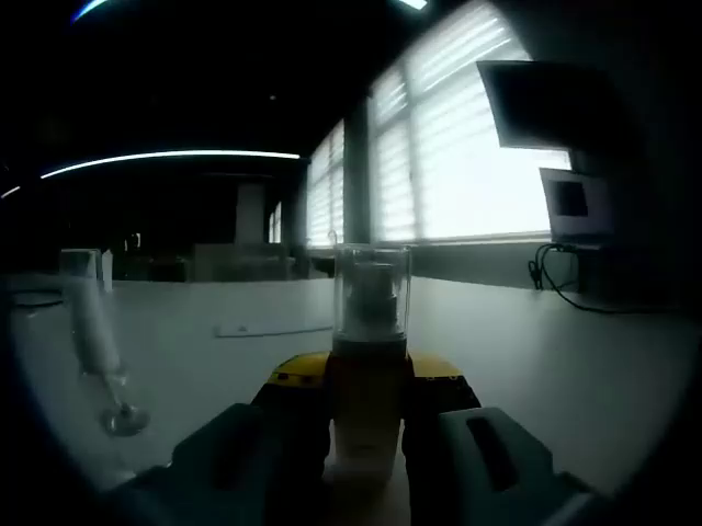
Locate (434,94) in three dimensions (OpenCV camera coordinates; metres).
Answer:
(0.589, -1.232, 1.426)

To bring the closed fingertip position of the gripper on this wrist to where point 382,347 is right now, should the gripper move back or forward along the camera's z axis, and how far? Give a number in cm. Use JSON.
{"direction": "back", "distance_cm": 4.2}

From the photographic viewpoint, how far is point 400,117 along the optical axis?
1.81 m

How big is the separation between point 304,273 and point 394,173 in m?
1.46

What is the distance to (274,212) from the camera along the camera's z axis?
4.37 m

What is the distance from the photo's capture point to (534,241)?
89.3 cm

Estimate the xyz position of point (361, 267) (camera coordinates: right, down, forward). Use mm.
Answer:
(1, 5, 84)

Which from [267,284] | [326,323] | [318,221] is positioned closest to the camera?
[326,323]

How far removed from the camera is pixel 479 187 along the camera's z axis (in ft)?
3.93

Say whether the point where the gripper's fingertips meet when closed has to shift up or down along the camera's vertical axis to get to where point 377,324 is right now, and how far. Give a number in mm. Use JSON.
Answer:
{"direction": "up", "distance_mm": 24}

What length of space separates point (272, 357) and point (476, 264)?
4.069ft

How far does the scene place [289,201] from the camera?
175.91 inches

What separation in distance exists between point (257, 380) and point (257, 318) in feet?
0.77

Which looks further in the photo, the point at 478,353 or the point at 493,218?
the point at 493,218

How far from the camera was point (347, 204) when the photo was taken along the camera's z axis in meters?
2.69

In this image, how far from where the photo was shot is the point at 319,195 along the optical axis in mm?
3551

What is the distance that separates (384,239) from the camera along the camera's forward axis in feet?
6.77

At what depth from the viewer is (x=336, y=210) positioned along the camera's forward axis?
2.99 metres

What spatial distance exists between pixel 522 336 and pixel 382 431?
28.6cm

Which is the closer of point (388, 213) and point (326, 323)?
point (326, 323)

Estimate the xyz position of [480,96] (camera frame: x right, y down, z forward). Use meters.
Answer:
(0.772, -0.994, 1.075)

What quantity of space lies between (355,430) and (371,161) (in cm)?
240.9

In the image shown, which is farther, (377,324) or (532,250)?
(532,250)

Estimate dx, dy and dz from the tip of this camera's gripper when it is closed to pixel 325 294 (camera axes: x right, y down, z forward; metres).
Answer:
(-0.100, 0.072, 0.578)

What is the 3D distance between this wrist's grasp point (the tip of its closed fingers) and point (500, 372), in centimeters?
17.0

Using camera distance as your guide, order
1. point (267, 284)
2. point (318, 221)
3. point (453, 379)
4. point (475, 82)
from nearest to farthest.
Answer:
point (453, 379) < point (267, 284) < point (475, 82) < point (318, 221)

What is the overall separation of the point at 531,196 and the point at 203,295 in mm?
1439
